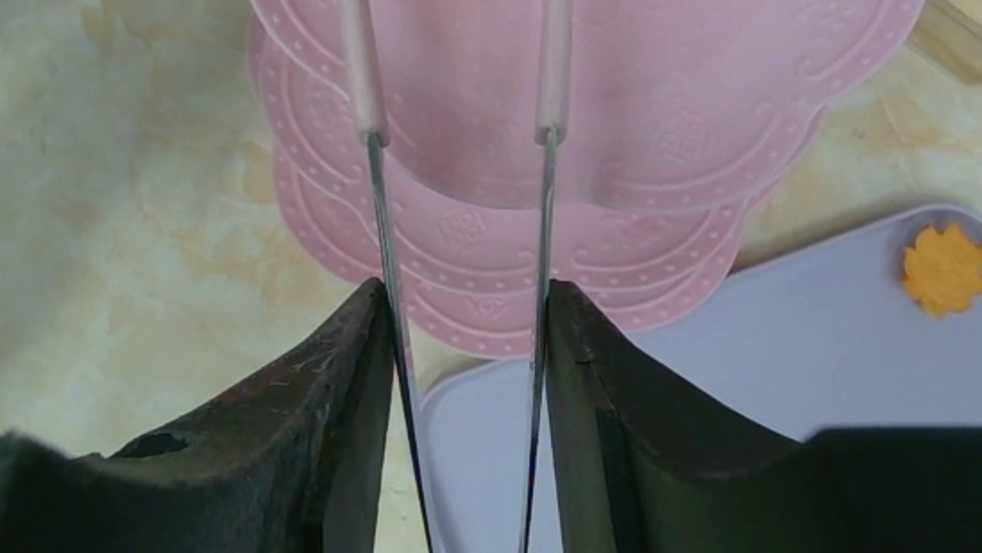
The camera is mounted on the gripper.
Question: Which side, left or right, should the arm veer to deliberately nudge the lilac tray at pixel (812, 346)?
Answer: Right.

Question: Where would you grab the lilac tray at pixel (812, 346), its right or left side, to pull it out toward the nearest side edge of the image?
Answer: Right.

